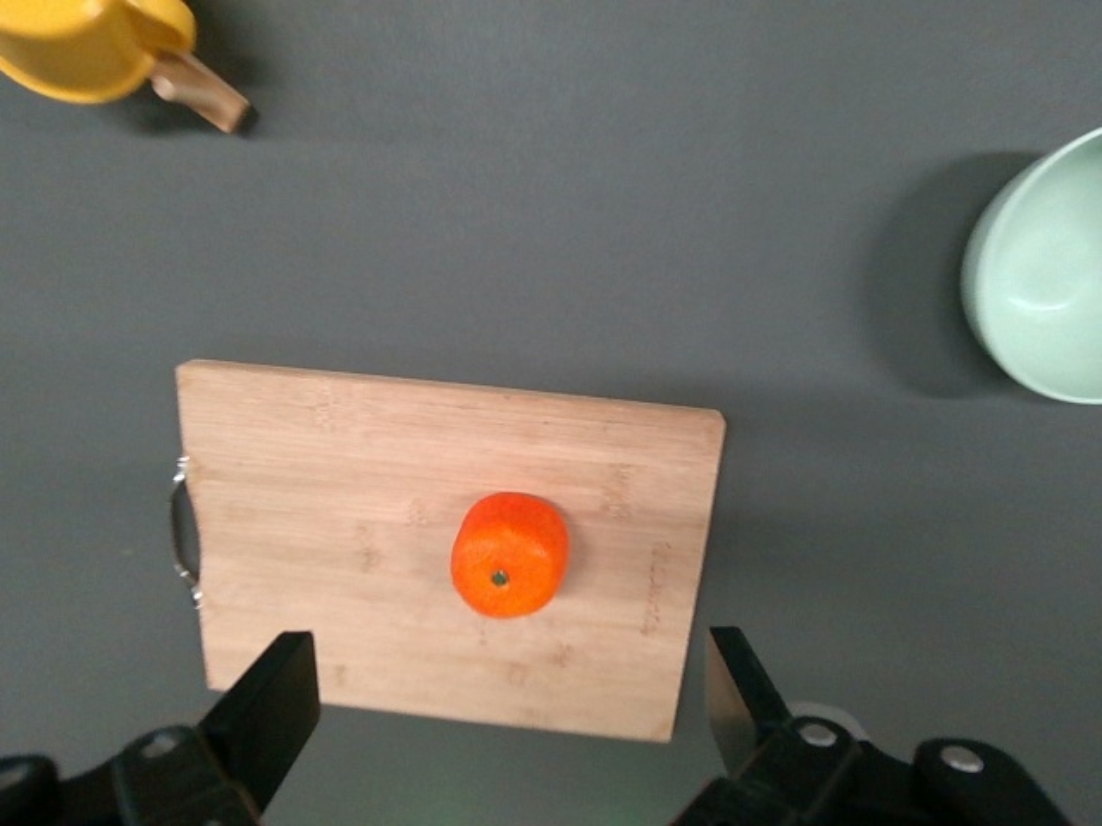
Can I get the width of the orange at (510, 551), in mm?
65 mm.
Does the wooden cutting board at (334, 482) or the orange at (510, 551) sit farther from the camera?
The wooden cutting board.
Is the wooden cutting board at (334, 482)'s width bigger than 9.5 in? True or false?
True.
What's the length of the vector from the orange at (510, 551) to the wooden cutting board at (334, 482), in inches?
5 in.
